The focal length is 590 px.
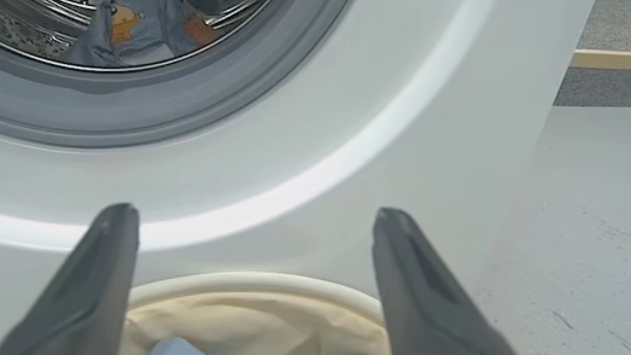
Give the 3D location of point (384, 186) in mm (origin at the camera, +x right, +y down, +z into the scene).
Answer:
(48, 7, 420)

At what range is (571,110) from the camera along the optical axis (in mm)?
1185

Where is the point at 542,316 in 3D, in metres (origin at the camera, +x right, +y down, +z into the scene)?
(0.280, 0.173, 0.758)

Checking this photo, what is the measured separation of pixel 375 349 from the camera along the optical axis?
45.9cm

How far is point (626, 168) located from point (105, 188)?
0.93 meters

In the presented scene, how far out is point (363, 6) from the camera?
0.35m

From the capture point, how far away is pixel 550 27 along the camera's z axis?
0.36 meters

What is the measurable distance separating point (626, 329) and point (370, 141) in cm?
54.2

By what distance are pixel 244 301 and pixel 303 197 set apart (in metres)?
0.10

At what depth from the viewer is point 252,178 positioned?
16.68 inches

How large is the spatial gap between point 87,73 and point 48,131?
54 millimetres

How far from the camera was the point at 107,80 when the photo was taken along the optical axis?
40.3cm

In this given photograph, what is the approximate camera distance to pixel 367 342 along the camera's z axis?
463 millimetres

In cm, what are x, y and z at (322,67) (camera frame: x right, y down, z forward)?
(0.5, -7.0, 37.6)

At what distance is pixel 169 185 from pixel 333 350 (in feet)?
0.63

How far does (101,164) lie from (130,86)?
0.06m

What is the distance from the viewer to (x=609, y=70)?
117.5 centimetres

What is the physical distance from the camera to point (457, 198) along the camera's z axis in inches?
17.22
